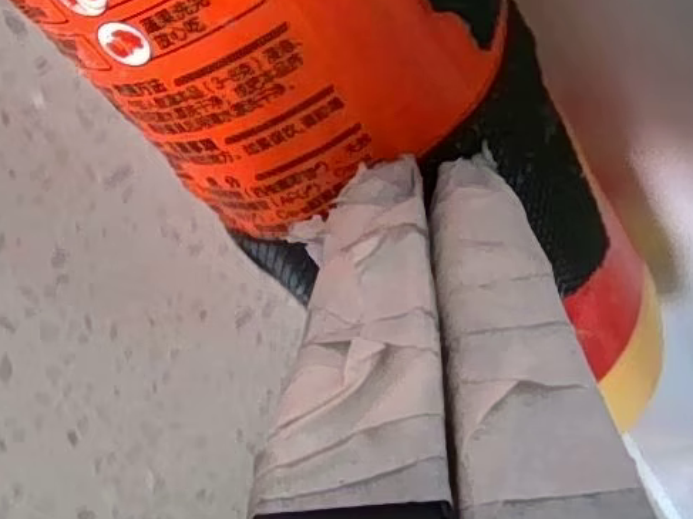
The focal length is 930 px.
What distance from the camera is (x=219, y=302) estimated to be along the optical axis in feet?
0.678

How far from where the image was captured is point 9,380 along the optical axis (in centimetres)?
17.4

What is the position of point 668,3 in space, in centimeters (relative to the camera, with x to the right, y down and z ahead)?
(5.0, -4.0, 14.2)

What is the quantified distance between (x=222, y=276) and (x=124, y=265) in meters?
0.025

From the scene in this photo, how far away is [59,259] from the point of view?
177 millimetres

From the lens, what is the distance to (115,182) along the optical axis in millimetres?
183

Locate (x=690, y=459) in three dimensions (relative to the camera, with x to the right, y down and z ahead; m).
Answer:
(0.102, 0.059, 0.277)

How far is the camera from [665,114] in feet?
0.533

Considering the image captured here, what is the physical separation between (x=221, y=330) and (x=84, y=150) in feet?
0.175

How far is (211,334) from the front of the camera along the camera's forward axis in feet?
0.678

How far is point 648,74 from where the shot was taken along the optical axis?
156mm

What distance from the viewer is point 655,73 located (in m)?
0.155

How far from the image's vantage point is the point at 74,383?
7.25 inches

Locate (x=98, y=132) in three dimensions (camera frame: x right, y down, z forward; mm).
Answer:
(-48, -25, 179)

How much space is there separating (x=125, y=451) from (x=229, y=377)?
0.097ft
